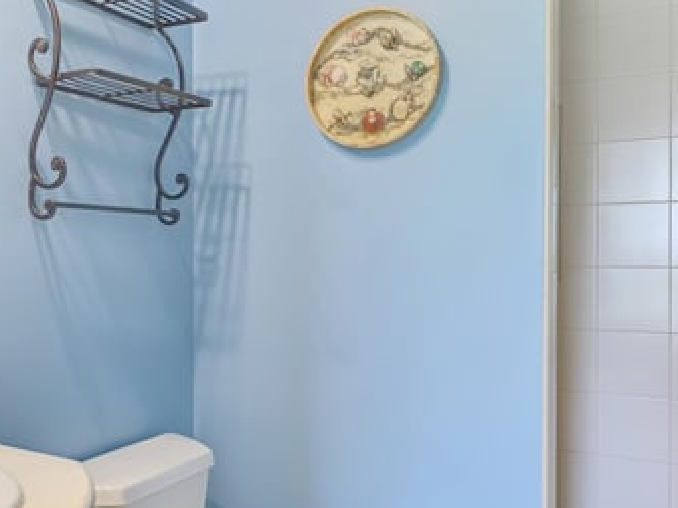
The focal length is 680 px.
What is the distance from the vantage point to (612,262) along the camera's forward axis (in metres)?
2.42

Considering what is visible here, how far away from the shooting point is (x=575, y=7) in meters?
2.45

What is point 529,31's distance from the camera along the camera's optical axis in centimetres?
153

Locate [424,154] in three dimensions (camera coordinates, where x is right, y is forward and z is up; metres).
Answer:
(0.19, 1.61, 0.23)

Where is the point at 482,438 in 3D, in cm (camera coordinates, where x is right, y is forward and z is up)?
(31, 157, -41)

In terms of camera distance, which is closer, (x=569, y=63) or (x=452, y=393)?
(x=452, y=393)

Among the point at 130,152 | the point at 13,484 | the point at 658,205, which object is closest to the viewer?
the point at 13,484

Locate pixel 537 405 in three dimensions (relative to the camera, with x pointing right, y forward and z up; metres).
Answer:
(0.41, 1.52, -0.32)

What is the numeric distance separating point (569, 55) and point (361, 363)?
143 centimetres

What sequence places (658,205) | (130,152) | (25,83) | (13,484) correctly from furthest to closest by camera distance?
1. (658,205)
2. (130,152)
3. (25,83)
4. (13,484)

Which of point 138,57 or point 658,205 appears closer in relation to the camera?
point 138,57

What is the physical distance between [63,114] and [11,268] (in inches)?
13.8

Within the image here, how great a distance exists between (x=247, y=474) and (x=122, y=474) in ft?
1.73

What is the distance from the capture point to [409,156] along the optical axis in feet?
5.32

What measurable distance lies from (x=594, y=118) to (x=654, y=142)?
0.20 meters

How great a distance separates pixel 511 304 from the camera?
1550mm

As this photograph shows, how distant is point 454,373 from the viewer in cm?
159

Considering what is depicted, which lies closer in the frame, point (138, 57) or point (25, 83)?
point (25, 83)

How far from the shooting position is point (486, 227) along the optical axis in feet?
5.15

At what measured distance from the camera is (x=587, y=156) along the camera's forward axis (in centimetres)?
244

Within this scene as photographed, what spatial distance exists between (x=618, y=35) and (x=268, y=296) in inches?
59.5

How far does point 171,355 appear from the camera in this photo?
66.9 inches

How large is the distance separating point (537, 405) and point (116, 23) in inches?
49.6
